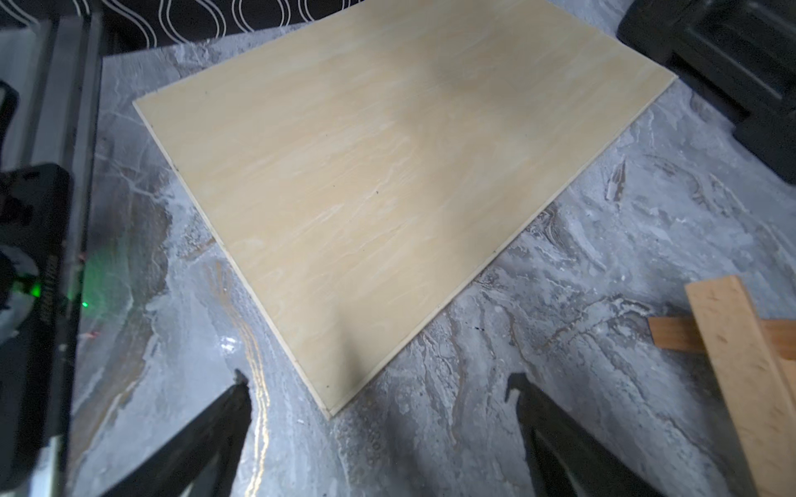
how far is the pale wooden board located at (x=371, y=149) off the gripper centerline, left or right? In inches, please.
0.5 inches left.
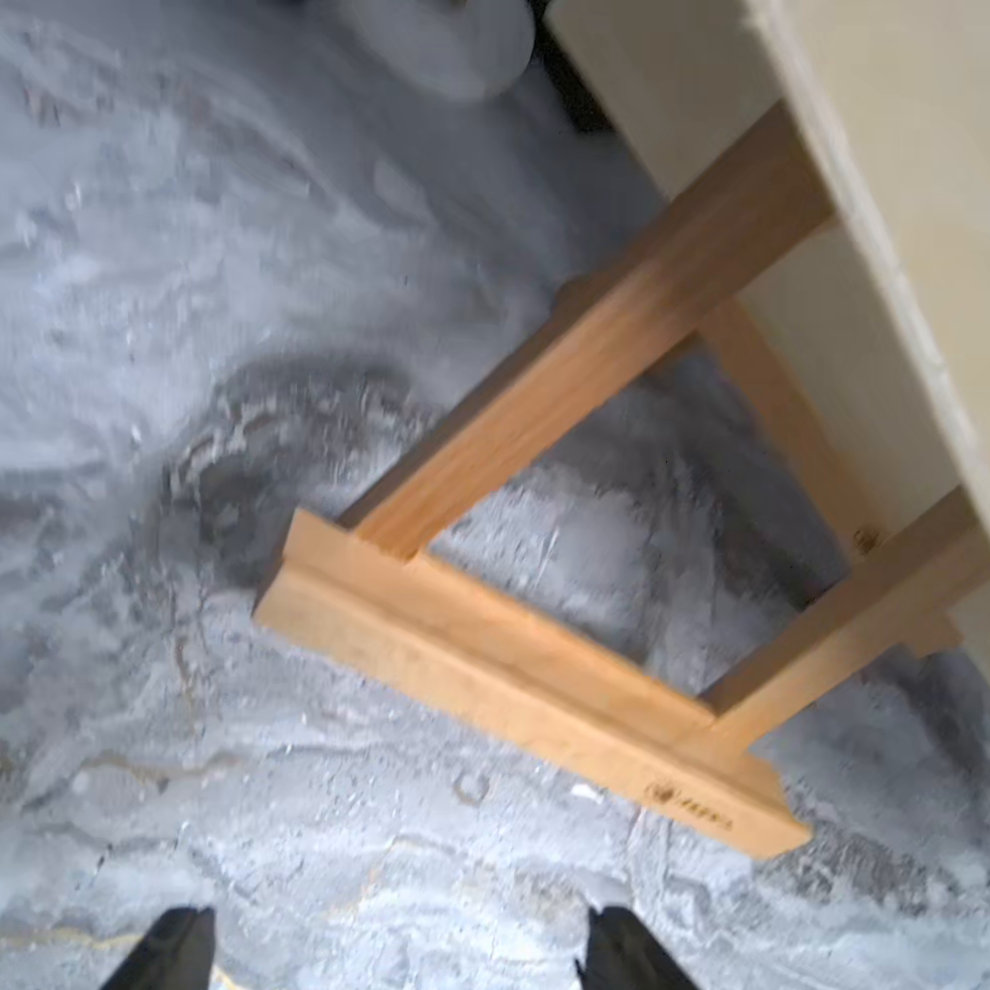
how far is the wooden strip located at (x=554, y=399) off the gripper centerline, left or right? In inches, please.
1.4 inches right.
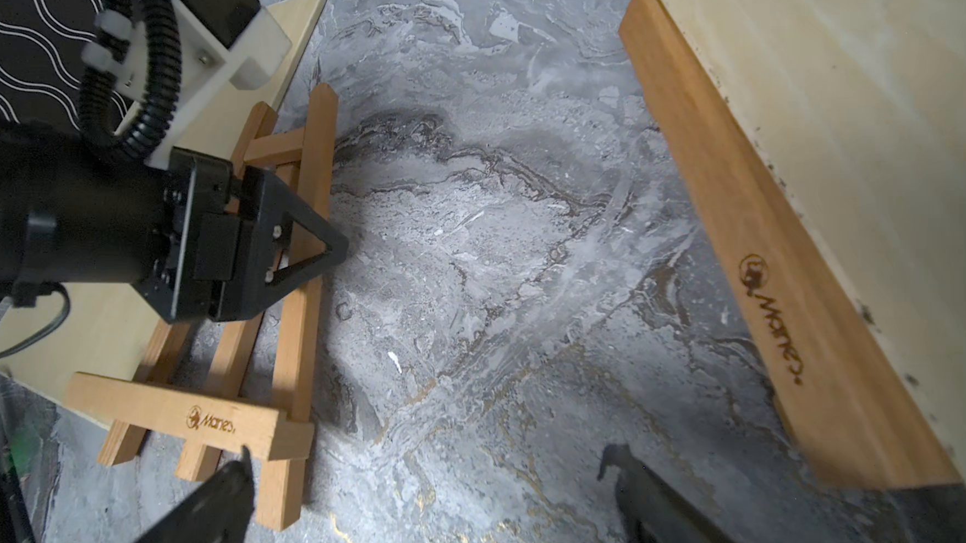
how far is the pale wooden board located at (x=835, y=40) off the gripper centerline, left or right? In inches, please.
4.3 inches right.
